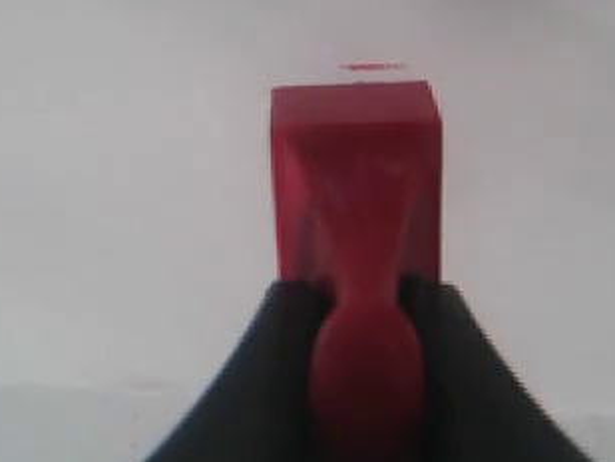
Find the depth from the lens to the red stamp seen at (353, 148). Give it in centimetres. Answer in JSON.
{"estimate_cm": 10.8}
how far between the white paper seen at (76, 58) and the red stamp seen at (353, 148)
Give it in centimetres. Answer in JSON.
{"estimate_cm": 7.5}
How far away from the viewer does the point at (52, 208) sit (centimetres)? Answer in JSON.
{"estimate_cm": 17.7}
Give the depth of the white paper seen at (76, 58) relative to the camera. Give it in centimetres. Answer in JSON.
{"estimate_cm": 16.5}
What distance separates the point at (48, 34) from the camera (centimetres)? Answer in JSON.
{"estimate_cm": 16.4}
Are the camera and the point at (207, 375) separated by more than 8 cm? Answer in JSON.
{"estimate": true}
